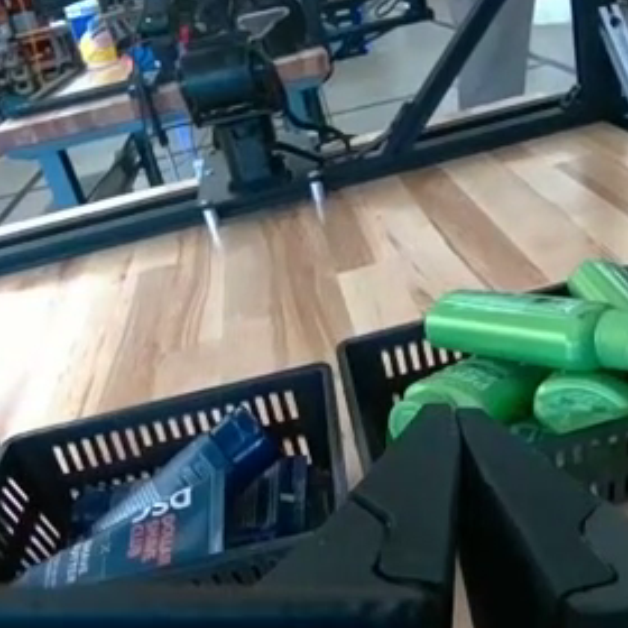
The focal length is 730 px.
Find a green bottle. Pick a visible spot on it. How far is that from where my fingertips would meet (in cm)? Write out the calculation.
Where the fingertips would meet: at (458, 456), depth ≈ 11.0 cm
Green bottle: at (543, 330), depth ≈ 29.0 cm
Ahead = object depth − fingertip depth = 29.0 − 11.0 = 18.0 cm
Right of the fingertips ≈ 5.1 cm
Down from the fingertips ≈ -1.8 cm
Distance = √(ahead² + right² + down²) = √(18.0² + 5.1² + (-1.8)²) = 18.8 cm
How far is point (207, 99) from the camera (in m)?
0.68
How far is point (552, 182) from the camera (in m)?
0.65
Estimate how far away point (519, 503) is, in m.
0.07
